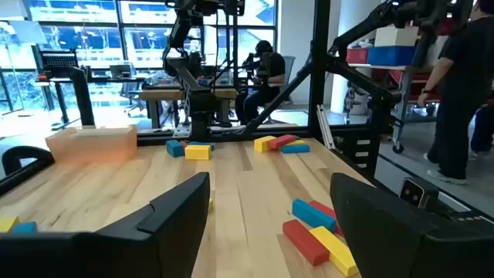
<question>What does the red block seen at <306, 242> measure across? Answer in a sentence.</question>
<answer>It measures about 27 millimetres.</answer>
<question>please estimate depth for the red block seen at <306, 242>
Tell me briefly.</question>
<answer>Depth: 325 millimetres.</answer>
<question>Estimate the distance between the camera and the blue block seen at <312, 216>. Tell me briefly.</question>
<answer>375 millimetres.</answer>
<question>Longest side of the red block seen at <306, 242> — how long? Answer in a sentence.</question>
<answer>It measures roughly 73 millimetres.</answer>
